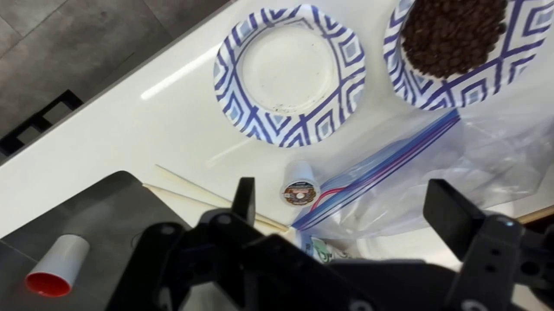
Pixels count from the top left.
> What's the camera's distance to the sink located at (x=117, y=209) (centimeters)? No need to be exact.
71 centimeters
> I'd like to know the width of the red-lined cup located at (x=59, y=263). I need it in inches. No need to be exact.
4 inches
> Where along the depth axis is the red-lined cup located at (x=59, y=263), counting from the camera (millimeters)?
691 millimeters
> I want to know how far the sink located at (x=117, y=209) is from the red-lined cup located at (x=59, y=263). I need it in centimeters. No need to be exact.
16 centimeters
